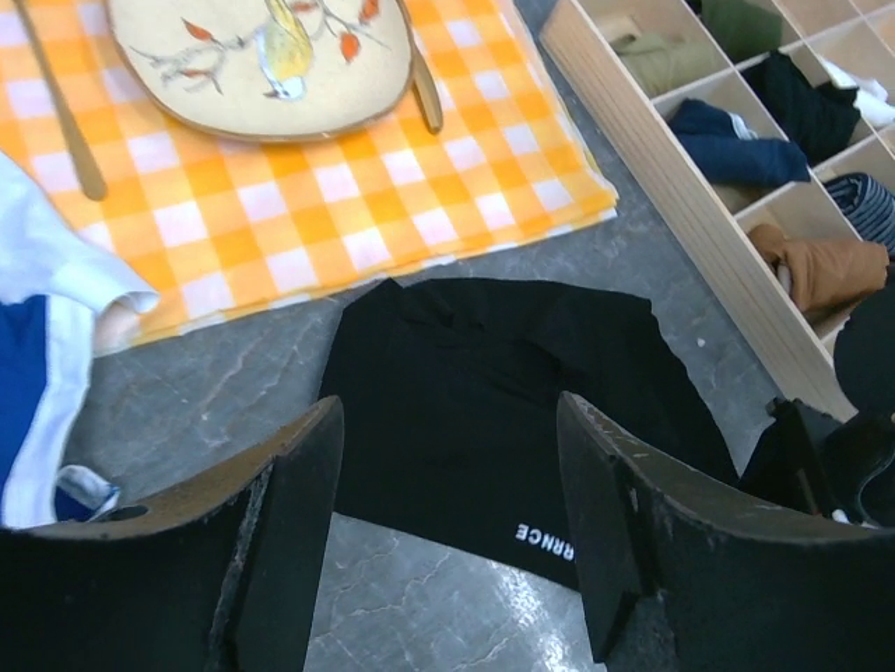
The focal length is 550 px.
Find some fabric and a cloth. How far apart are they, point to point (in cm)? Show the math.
Fabric: at (241, 230), depth ≈ 33.6 cm
Cloth: at (449, 371), depth ≈ 35.1 cm
Difference across the image ≈ 15.5 cm
Depth difference = 35.1 - 33.6 = 1.5 cm
Straight-line distance = sqrt(difference across the image^2 + depth difference^2) = sqrt(15.5^2 + 1.5^2) = 15.6 cm
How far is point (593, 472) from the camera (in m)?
0.108
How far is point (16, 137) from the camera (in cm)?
31.7
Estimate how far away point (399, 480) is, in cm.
32.2
